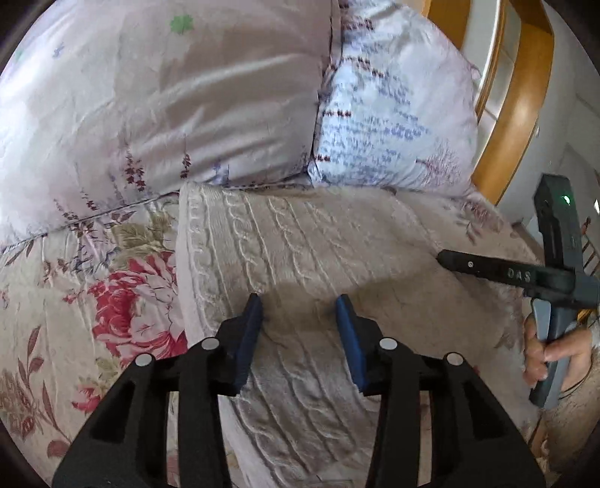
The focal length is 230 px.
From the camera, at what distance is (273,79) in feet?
0.685

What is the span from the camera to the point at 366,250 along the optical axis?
0.162 m

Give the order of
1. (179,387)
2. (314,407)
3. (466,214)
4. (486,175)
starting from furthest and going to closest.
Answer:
(486,175) → (466,214) → (314,407) → (179,387)

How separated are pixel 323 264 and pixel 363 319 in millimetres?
55

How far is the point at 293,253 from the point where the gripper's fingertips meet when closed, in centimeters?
3.4

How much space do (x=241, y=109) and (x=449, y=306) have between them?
26.9 centimetres

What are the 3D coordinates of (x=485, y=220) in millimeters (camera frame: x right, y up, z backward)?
(414, 54, -386)

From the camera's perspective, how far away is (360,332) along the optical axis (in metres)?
0.085

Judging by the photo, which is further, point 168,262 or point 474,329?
point 168,262

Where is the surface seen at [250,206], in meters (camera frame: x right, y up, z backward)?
(-0.036, 0.029, -0.167)

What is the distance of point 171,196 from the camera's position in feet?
0.797

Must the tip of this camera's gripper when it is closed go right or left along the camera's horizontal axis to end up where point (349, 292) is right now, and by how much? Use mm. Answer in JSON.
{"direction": "right", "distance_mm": 30}

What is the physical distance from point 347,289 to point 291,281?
0.111ft

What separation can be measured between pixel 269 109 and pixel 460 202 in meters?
0.434

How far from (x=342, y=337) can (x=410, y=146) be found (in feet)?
1.032

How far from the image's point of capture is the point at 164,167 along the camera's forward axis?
0.200 meters

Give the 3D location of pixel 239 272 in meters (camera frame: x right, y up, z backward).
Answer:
(-0.034, -0.015, -0.128)

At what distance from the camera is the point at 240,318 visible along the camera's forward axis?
0.095 meters

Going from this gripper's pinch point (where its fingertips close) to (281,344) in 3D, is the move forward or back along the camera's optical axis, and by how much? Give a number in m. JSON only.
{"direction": "back", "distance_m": 0.024}

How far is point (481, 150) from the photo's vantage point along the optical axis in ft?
3.942

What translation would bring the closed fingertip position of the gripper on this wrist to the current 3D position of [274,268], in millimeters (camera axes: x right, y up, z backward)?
(-14, 21, -5)

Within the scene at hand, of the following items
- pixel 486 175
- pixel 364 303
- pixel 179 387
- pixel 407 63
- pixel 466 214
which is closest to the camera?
pixel 179 387

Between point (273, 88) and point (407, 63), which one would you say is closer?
point (273, 88)

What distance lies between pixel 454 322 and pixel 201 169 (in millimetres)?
280

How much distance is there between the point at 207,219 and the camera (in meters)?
0.155

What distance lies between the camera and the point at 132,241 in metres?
0.189
